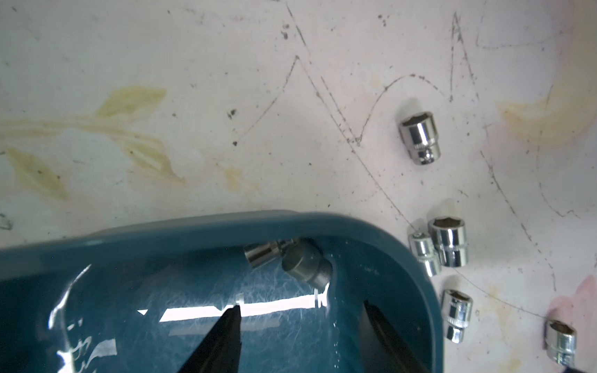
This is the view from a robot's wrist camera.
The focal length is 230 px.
the dull grey socket at (306, 265) to the bright chrome socket at (264, 254) straight line	23 mm
pixel (540, 289) to pixel (488, 11) straight line	214 mm
pixel (326, 311) to pixel (158, 349) straight line	90 mm
pixel (347, 44) to pixel (33, 151) straight line	154 mm
camera depth of the bright chrome socket at (264, 254)	123 mm
the dull grey socket at (306, 265) z-depth	116 mm
distant one of pixel (33, 151), pixel (540, 289)	pixel (540, 289)
farther one between pixel (242, 5) and pixel (326, 311)	pixel (326, 311)
